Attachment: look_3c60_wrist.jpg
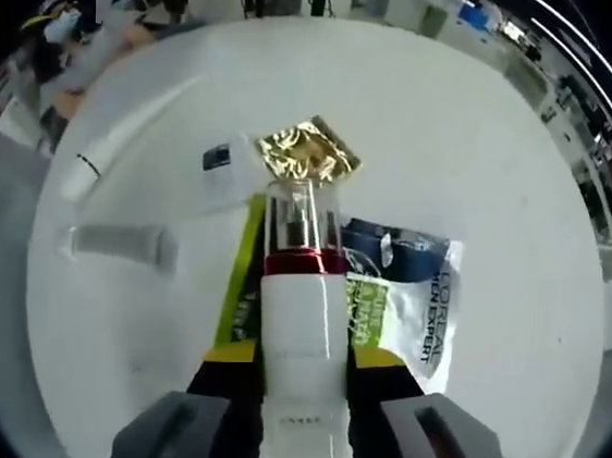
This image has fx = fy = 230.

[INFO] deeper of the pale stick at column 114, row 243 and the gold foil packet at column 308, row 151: the gold foil packet
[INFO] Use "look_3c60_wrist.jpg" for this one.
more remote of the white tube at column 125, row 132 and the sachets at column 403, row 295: the white tube
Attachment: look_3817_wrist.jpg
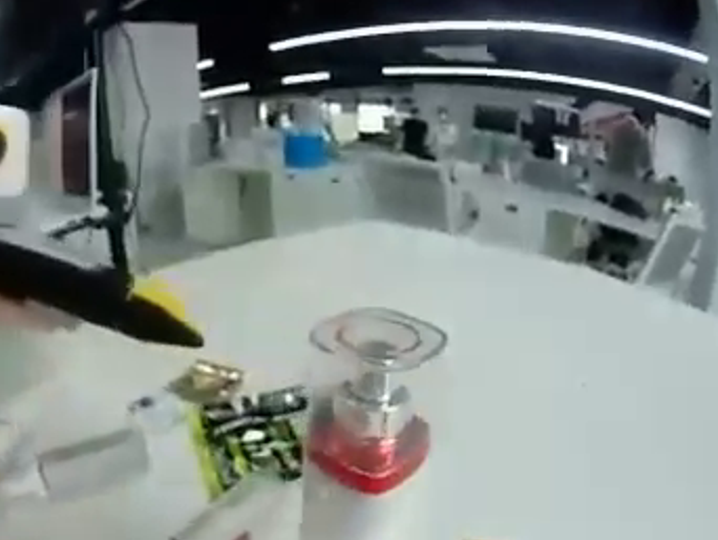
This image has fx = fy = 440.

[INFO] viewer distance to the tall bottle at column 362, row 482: 134 mm
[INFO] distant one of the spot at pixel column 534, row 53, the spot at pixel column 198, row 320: the spot at pixel column 534, row 53
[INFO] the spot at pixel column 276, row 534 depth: 239 mm
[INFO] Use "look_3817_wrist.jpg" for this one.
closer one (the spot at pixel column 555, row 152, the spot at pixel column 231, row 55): the spot at pixel column 555, row 152
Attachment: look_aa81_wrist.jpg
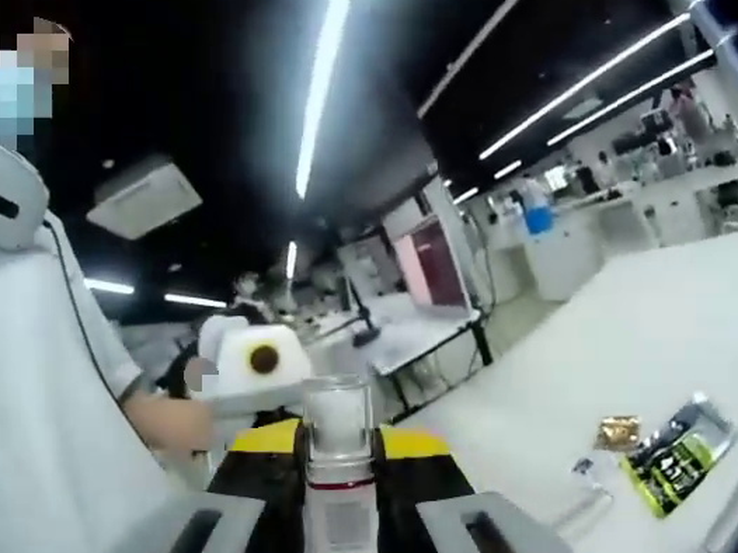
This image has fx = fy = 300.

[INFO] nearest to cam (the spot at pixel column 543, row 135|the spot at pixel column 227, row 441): the spot at pixel column 227, row 441
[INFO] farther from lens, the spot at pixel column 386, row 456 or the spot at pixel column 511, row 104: the spot at pixel column 511, row 104
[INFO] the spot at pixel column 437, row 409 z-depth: 576 mm
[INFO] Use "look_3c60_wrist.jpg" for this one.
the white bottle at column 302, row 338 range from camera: 88 mm
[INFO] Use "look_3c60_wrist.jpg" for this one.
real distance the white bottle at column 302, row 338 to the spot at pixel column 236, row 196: 108 mm
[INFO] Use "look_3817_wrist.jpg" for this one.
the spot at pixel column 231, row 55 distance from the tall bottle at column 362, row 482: 5779 mm
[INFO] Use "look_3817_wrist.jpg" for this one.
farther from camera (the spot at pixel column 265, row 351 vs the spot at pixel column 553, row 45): the spot at pixel column 553, row 45
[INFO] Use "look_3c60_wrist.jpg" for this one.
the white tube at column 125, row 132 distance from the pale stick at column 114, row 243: 154 mm
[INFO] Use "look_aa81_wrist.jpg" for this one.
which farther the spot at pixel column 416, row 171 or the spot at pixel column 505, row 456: the spot at pixel column 416, row 171
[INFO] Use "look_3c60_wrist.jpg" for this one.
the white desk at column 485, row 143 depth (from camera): 228 mm
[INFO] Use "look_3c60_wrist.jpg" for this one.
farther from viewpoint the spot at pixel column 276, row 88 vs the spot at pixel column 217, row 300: the spot at pixel column 276, row 88
